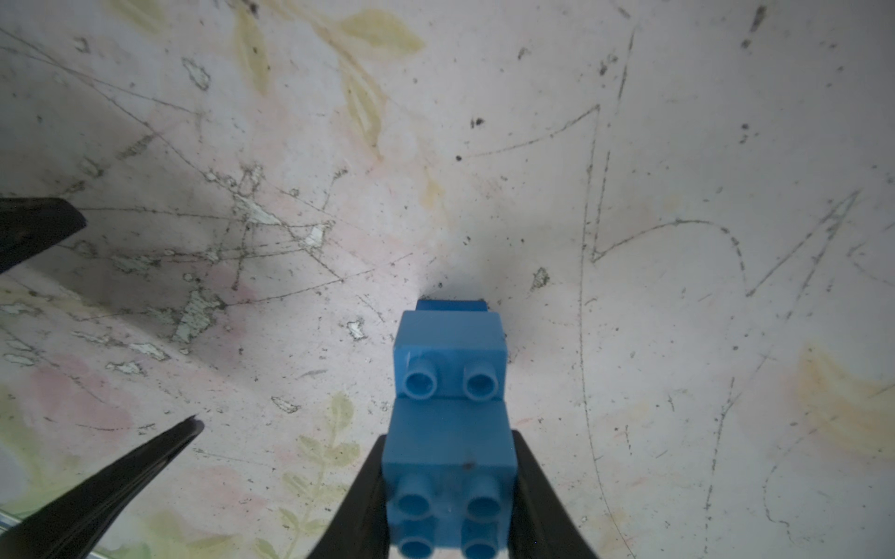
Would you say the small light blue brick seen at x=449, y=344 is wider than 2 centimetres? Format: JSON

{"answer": true}

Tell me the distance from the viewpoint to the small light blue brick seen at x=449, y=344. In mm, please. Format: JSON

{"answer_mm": 85}

